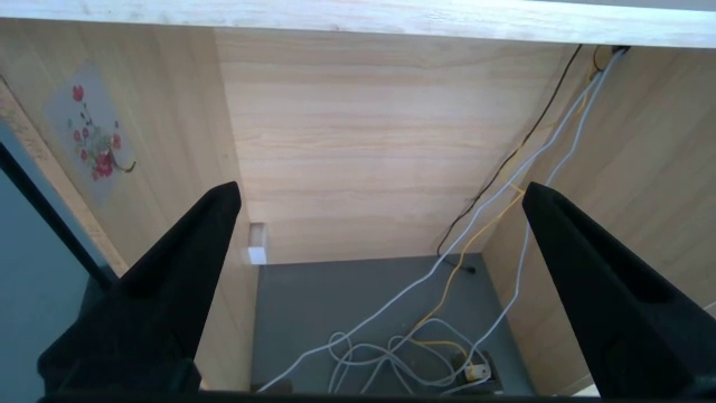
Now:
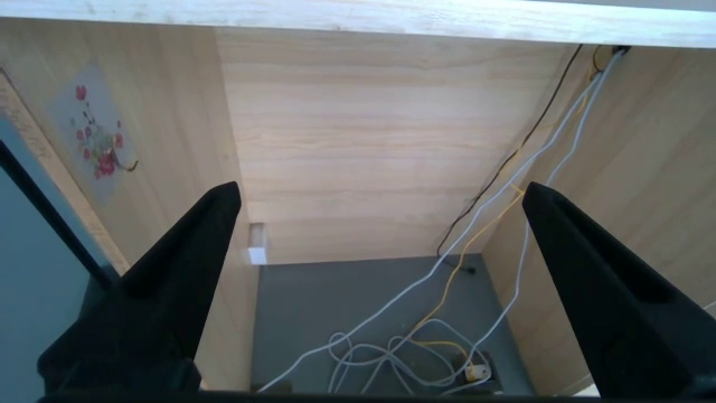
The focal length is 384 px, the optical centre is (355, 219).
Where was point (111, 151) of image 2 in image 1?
[108, 152]
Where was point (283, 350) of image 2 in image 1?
[283, 350]
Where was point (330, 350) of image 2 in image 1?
[330, 350]
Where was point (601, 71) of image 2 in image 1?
[601, 70]
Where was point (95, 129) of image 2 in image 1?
[93, 130]
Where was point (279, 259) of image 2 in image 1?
[278, 258]
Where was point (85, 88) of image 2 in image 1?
[82, 89]
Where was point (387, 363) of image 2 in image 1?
[387, 362]
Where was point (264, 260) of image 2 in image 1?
[264, 259]
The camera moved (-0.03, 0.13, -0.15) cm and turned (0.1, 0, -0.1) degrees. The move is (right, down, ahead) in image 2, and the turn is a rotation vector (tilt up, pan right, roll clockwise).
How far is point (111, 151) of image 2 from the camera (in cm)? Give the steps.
In image 1: (108, 152)
Lens distortion: small
Without the rotation = (108, 152) rotated by (-0.1, 0, 0.1) degrees = (108, 152)
Parallax in x = 108 - 111 = -3 px, too small to triangulate
Depth by eye ≈ 28.4 cm
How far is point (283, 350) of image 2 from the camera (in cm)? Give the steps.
In image 1: (283, 350)
Lens distortion: small
Without the rotation = (283, 350) rotated by (-0.1, 0, 0.1) degrees = (283, 351)
Parallax in y = 351 - 350 = 1 px, too small to triangulate
Depth by eye ≈ 100.5 cm
